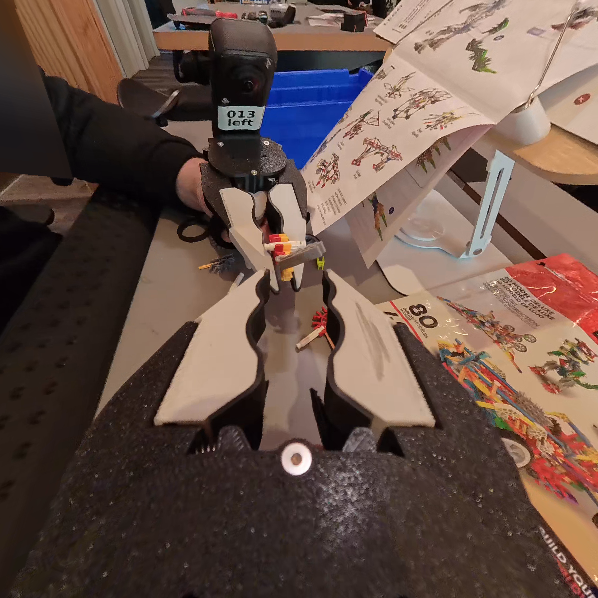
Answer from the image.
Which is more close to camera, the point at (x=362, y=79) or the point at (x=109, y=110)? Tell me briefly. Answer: That would be the point at (x=109, y=110).
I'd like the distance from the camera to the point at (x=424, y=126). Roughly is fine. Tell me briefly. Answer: Estimated at 18 cm.
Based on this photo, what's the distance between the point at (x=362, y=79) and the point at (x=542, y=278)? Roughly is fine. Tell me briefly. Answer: Roughly 53 cm in a straight line.
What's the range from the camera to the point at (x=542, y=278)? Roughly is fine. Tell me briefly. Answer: Approximately 30 cm.
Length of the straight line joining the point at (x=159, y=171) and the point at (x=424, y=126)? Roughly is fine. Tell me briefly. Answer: They're about 32 cm apart.
